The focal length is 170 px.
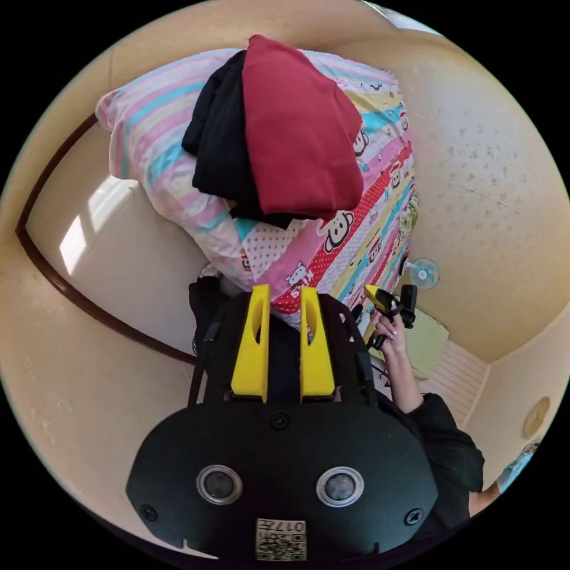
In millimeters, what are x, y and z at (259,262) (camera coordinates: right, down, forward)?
(-72, -68, 407)

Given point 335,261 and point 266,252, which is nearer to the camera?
point 266,252

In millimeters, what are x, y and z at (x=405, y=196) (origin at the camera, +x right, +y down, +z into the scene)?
(931, -740, 1009)

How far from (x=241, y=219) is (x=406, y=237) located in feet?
5.471

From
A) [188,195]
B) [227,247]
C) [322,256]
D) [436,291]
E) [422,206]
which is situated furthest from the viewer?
[436,291]

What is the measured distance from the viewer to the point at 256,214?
322 millimetres

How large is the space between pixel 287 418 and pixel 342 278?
0.748 m

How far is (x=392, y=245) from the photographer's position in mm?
1143

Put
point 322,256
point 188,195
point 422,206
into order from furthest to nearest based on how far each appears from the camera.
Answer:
point 422,206 > point 322,256 > point 188,195

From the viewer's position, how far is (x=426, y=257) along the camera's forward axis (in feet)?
5.064

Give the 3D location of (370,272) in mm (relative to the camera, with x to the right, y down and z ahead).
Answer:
(531, -111, 1003)

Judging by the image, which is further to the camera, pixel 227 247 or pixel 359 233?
pixel 359 233

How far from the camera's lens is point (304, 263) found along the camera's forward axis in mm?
518

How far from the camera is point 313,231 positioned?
0.487 m

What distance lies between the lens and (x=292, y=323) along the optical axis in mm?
654

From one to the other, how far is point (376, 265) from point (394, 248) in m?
0.384

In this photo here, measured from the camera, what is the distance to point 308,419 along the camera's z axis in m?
0.047

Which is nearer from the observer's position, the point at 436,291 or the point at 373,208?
the point at 373,208

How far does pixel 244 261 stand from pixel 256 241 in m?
0.056

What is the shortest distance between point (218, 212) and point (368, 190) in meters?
0.650

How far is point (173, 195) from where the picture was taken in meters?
0.251

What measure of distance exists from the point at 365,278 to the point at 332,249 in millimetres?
500

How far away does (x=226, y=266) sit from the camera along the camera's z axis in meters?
0.422
